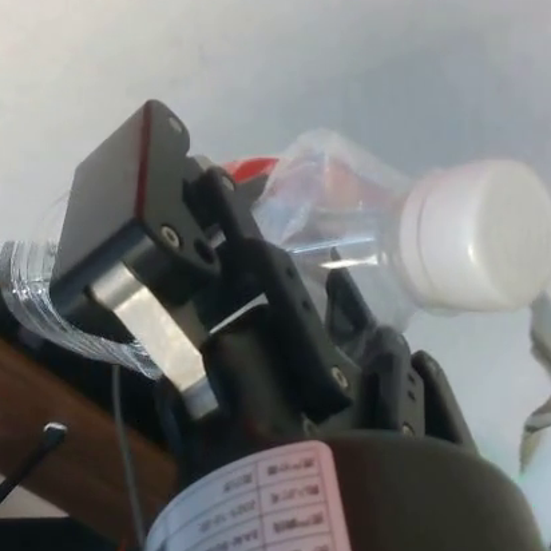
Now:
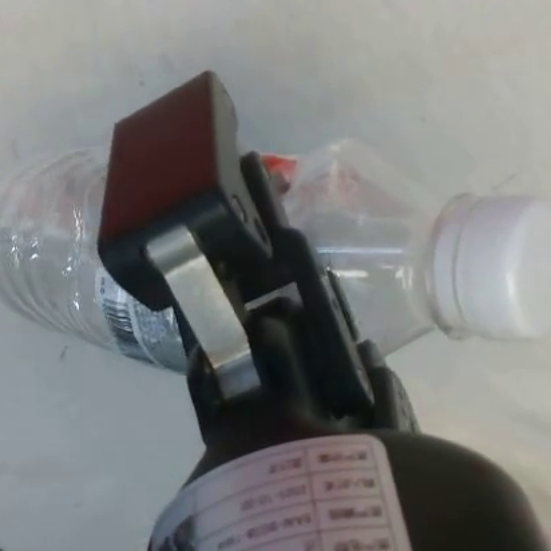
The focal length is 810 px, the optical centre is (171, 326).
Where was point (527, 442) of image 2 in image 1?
out of view
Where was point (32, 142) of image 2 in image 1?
[218, 46]
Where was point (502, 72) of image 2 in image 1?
out of view
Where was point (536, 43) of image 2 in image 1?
out of view
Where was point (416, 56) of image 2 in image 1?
out of view
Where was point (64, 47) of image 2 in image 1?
out of view
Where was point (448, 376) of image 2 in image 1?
out of view
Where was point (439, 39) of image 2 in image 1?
out of view
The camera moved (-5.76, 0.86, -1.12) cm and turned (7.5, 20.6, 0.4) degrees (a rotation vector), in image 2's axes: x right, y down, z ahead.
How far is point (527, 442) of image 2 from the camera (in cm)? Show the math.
Same point in image 1: out of view, so can't triangulate
Depth by eye ≈ 61.0 cm
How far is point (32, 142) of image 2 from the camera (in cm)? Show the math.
Same point in image 1: (218, 46)
Lens distortion: small
Corrected for the turn = (218, 46) rotated by (-7.5, -20.6, -0.4) degrees = (-79, 152)
Parallax in x = -79 - 32 = -111 px
Pixels from centre = -79 - 171 = -250 px
Depth = (focal length * move right - pixels from centre * move ahead) / parallax = (810 * (-5.76) - (-250) * (-1.12)) / (-111) = (-4665.6 - 280) / (-111) = -4945.6 / (-111) = 44.6 cm
